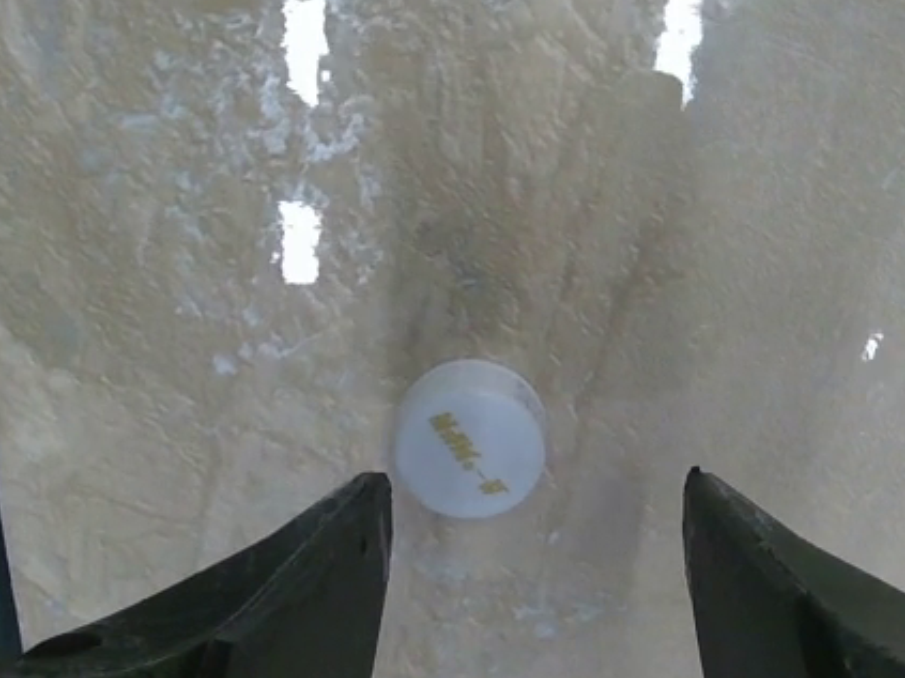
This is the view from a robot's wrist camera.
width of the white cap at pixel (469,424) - 1.1 inches
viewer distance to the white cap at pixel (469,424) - 6.2 inches
